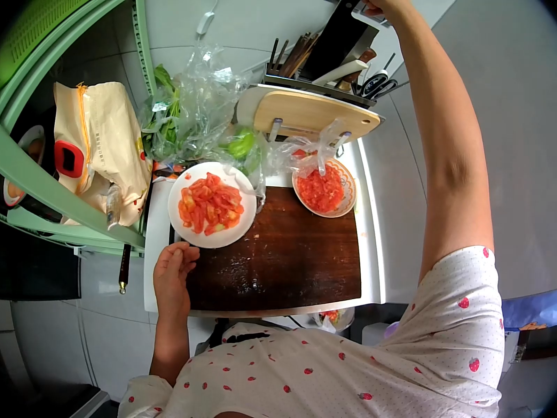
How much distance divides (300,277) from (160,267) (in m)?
0.312

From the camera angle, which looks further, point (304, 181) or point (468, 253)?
point (304, 181)

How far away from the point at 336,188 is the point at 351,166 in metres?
0.161

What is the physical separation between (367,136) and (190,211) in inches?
23.10

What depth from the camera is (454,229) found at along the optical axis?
133 millimetres

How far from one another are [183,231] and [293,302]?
293 millimetres

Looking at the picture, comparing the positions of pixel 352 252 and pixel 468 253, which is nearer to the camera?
pixel 468 253

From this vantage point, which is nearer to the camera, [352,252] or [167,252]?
[167,252]

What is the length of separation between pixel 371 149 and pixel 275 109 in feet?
1.265

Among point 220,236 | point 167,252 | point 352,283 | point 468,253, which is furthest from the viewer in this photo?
point 352,283

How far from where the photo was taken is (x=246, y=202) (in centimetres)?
47.9

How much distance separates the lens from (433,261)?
0.478 feet

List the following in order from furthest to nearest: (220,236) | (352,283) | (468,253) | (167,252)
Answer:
1. (352,283)
2. (220,236)
3. (167,252)
4. (468,253)

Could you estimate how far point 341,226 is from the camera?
551 mm

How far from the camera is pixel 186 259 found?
339mm

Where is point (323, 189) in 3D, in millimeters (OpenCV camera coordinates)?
(110, -48, 515)

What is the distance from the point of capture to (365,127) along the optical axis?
44.0 centimetres

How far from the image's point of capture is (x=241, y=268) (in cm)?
45.2

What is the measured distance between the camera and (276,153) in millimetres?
451

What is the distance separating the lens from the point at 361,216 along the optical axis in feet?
1.971

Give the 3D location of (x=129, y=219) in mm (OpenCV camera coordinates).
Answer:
(-281, 19, 331)

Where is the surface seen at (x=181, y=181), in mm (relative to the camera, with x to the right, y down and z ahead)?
(-219, -62, 446)

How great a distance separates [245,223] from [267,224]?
0.204ft
